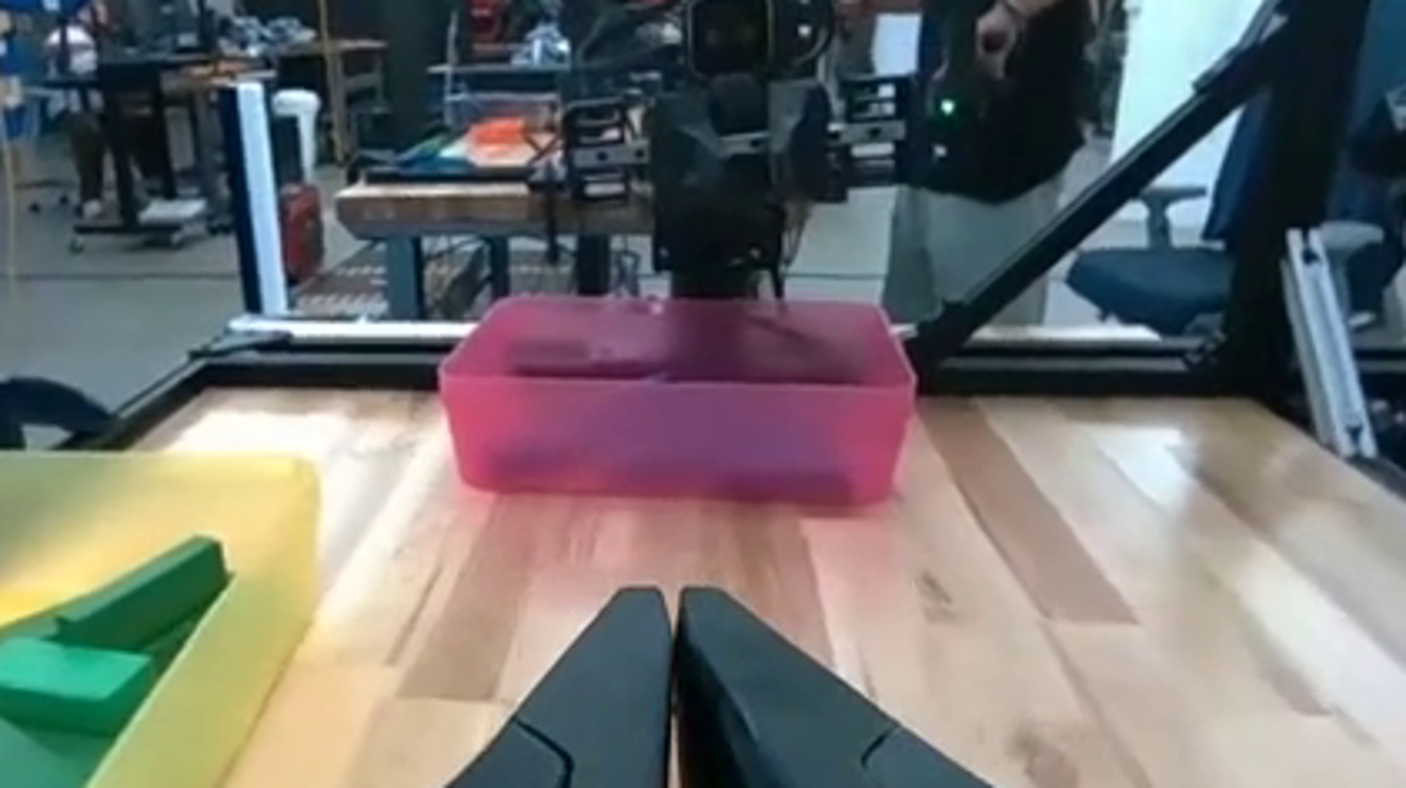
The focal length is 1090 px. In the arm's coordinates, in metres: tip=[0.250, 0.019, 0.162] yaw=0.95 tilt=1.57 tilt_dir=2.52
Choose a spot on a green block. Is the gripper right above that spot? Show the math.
Green block: pixel (48, 682)
Going straight down, the gripper lands: below the picture
Error right in the picture: about -0.202 m
Error up in the picture: about 0.229 m
Picture right, in the arm's axes = (cos(yaw), sin(yaw)) = (cos(0.95), sin(0.95)) = (0.582, 0.813)
Picture up, in the arm's axes = (-sin(yaw), cos(yaw)) = (-0.813, 0.582)
Move = error right * picture right + error up * picture up = -0.202 * (0.582, 0.813) + 0.229 * (-0.813, 0.582) = (-0.304, -0.031) m
New position = tip + move = (0.250, 0.019) + (-0.304, -0.031) = (-0.054, -0.012) m
Length of the move = sqrt((-0.304)^2 + (-0.031)^2) = 0.306 m
Lined up (within 0.02 m)? 0.306 >= 0.02, so no
